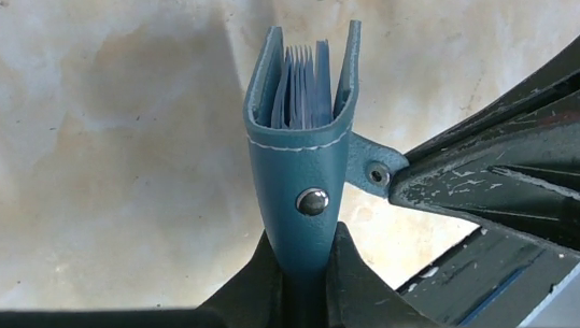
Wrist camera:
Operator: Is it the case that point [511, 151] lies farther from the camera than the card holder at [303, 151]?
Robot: Yep.
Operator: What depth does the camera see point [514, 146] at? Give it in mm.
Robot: ~146 millimeters.
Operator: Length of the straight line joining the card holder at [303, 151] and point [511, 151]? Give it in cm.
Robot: ~9.4 centimeters.
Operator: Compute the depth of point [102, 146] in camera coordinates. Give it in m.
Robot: ~0.165 meters.
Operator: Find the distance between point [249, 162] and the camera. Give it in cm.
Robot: ~20.1 centimeters.
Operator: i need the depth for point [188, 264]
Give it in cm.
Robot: ~19.6 centimeters.
